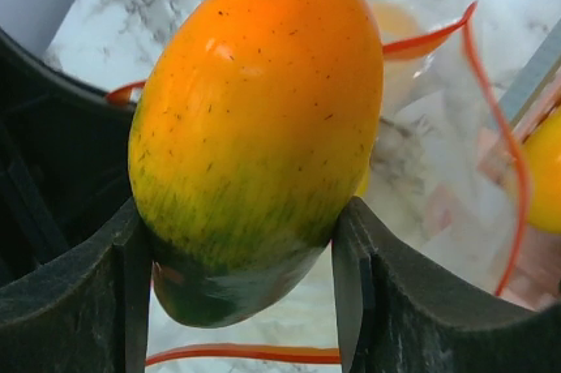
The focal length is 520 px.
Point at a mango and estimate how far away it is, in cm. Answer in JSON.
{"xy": [256, 114], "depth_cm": 10.4}
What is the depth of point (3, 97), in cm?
15.1
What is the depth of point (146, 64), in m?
0.499
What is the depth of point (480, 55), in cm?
35.0
